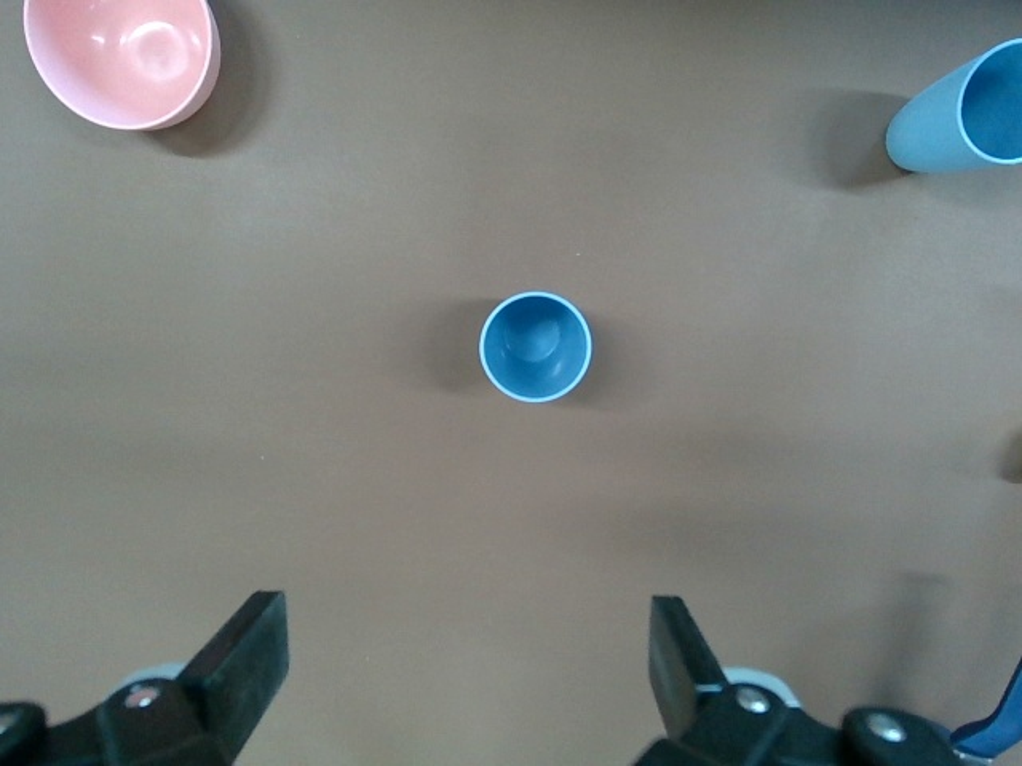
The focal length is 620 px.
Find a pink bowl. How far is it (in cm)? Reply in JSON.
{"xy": [122, 56], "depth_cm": 49.2}
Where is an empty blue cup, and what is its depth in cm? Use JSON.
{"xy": [537, 345], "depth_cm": 54.0}
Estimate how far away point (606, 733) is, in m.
0.617
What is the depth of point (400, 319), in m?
0.540
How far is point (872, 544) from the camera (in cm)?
57.6
